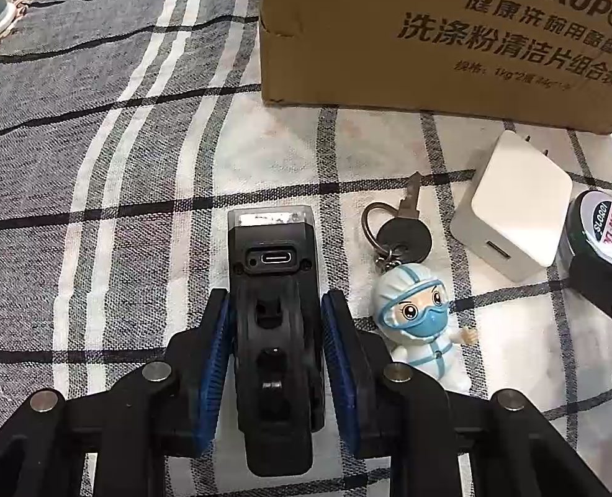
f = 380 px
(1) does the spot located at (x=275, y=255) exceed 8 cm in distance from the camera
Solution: Yes
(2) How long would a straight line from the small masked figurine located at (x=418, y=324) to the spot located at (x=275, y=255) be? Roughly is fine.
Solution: They're about 5 cm apart.
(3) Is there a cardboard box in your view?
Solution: Yes, there is a brown cardboard box at the top right.
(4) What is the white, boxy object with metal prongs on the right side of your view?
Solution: A power adapter plug.
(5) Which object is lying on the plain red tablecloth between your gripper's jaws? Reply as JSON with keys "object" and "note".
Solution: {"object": "black device with a rubbery strap", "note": "The cloth is not plain red; it is white and grey with dark stripes."}
